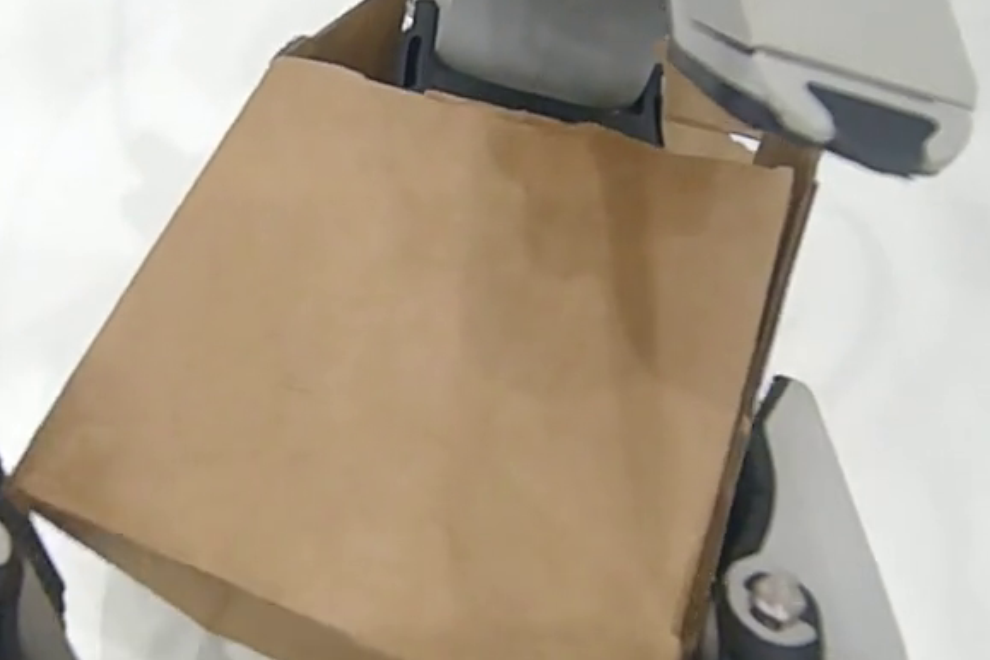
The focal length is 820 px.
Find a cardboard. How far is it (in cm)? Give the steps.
Pixel: (412, 407)
Opposite edges: (165, 233), (731, 484)
Apparent span = √((731 - 165)² + (484 - 233)²) = 619 px
Real span ≈ 7.8 cm
Distance from the camera = focal length · real span / apparent span = 820 · 7.8 / 619 = 10.3 cm
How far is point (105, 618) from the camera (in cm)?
16.8
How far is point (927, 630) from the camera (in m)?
0.164
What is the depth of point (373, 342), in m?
0.103
